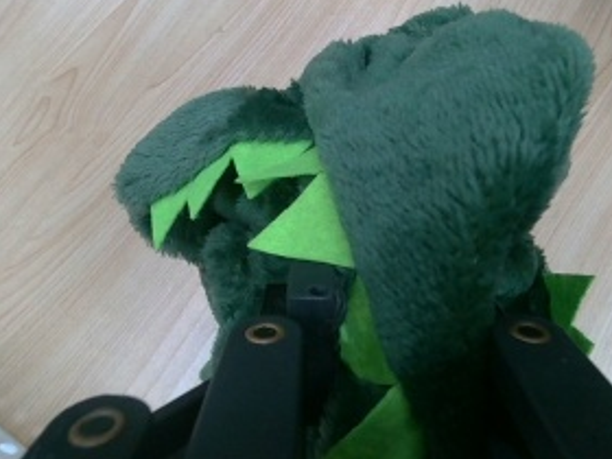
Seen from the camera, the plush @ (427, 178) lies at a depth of 0.070 m.
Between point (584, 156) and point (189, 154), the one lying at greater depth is point (584, 156).
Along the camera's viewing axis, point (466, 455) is 0.077 m out.
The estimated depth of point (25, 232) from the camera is 0.285 m.
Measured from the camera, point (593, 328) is 0.255 m away.
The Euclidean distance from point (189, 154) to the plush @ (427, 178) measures 0.051 m.
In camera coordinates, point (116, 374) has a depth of 0.265 m.
